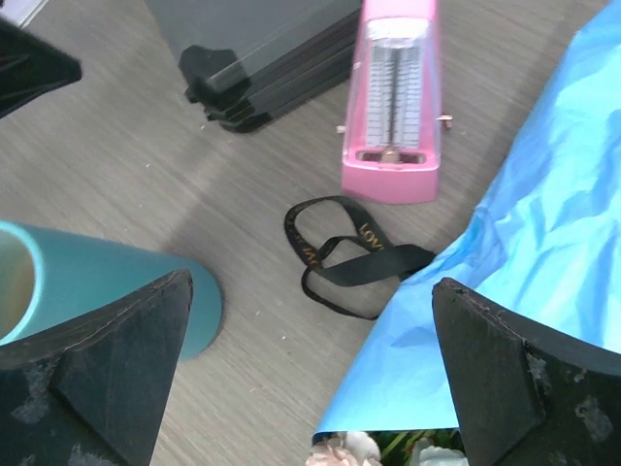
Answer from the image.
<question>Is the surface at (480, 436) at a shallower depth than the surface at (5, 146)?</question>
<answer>yes</answer>
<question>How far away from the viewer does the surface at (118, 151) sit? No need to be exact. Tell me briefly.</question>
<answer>I'd estimate 0.47 m.</answer>
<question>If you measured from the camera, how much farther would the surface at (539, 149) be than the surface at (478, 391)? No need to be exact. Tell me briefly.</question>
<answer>0.21 m, approximately.</answer>
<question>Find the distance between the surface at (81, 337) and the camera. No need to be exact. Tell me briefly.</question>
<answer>Close to 0.09 m.</answer>
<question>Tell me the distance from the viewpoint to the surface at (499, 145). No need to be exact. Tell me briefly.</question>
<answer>Somewhere near 0.40 m.</answer>
